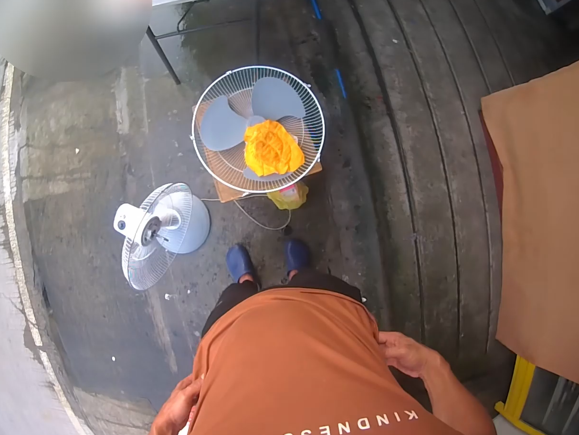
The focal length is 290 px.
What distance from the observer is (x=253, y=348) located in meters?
0.359

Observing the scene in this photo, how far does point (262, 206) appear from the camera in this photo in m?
1.412

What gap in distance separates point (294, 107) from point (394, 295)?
1072 mm

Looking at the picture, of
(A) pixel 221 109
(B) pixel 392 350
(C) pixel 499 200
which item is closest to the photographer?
(B) pixel 392 350

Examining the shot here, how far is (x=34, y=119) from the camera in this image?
1344mm

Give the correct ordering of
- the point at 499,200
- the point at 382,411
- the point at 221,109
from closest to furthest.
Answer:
the point at 382,411, the point at 221,109, the point at 499,200

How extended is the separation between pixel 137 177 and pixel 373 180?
118.6cm

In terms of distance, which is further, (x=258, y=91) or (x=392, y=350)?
(x=258, y=91)

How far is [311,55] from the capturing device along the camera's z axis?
1.405 m

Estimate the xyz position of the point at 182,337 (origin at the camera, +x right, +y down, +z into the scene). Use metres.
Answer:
(-0.551, 0.643, 1.385)

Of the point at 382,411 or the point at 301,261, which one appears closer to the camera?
the point at 382,411

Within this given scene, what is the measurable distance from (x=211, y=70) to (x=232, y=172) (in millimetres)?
838

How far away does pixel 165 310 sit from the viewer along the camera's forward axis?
54.26 inches

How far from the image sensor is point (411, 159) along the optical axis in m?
1.381

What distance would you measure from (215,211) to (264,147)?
0.609 metres

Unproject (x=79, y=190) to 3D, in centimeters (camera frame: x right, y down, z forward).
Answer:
(-119.6, -14.1, 136.9)

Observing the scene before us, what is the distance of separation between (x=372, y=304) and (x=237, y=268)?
2.371 feet

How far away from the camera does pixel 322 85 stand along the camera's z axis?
1376mm

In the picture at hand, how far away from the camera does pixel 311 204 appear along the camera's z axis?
1451 millimetres

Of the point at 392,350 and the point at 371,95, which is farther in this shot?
the point at 371,95

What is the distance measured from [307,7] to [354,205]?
1.134 metres

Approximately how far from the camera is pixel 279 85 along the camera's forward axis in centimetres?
91.4

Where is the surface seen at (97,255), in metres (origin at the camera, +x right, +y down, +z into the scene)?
(-1.059, 0.226, 1.375)
